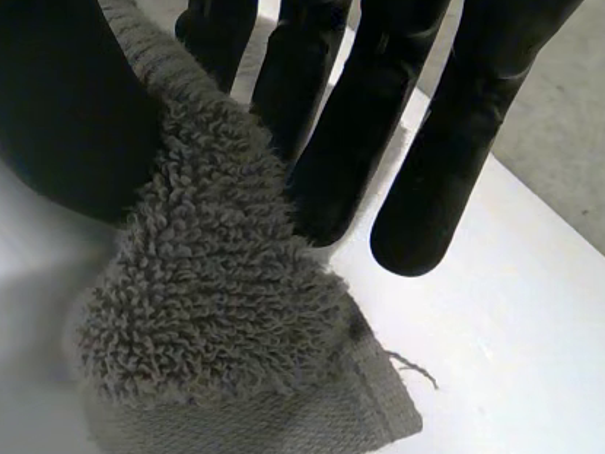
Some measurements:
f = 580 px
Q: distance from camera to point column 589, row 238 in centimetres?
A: 60.1 centimeters
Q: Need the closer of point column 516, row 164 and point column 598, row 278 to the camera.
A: point column 598, row 278
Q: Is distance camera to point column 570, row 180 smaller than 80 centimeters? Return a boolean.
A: true
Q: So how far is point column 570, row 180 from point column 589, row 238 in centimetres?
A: 6.1 centimeters
